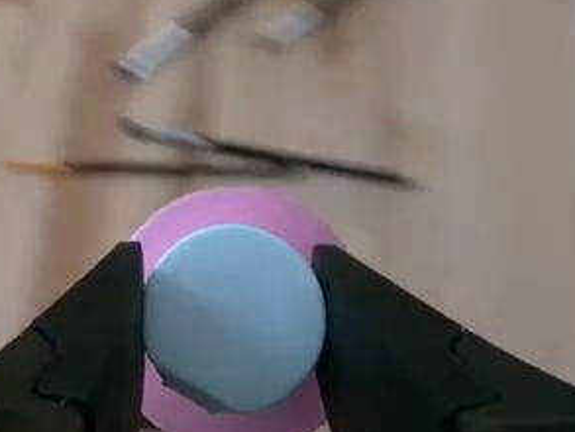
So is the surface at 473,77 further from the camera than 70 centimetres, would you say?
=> no
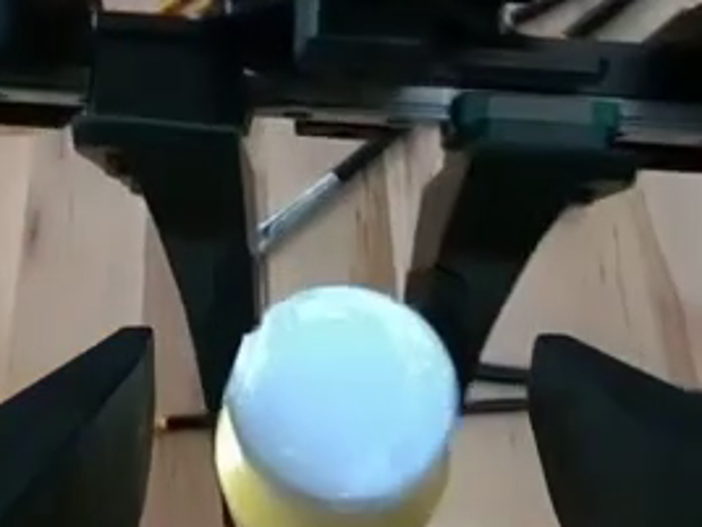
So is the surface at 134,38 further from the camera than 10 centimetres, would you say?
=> yes
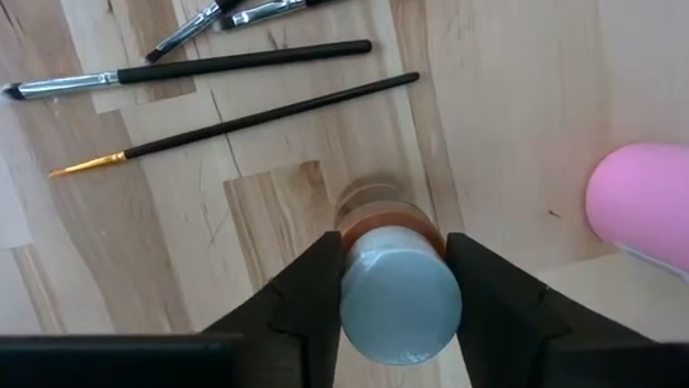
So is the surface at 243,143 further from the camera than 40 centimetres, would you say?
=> no
